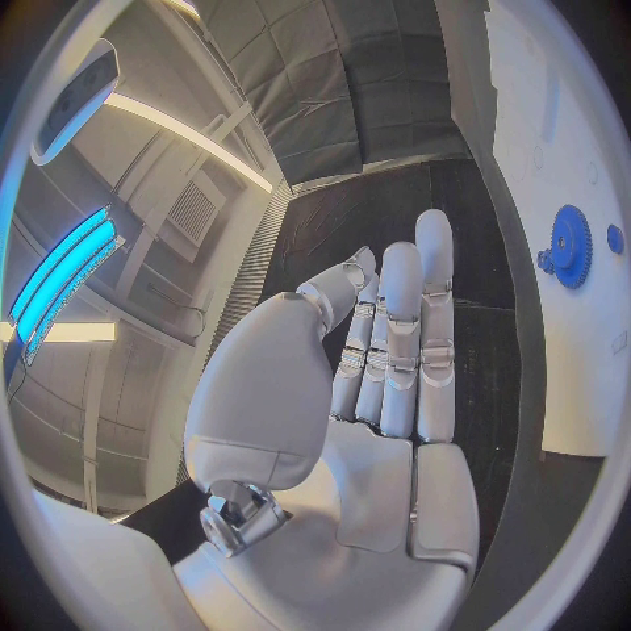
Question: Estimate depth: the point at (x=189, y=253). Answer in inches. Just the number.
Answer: 62.9

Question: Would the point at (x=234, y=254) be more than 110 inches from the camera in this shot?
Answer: no

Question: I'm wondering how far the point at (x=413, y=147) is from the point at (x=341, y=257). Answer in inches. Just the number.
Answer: 33.6

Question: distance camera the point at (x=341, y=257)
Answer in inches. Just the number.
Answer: 38.5

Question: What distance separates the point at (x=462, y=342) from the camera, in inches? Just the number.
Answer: 24.6

